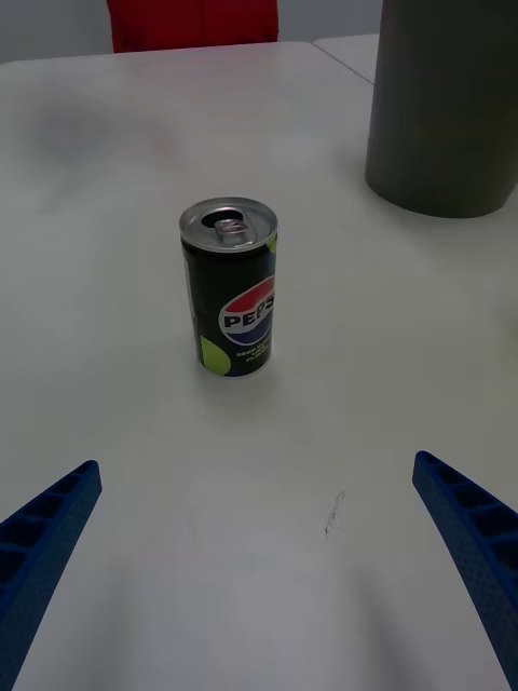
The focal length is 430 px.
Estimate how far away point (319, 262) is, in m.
0.365
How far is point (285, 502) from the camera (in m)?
0.221
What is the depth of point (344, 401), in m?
0.268
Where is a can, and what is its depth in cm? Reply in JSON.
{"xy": [229, 255], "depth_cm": 20.8}
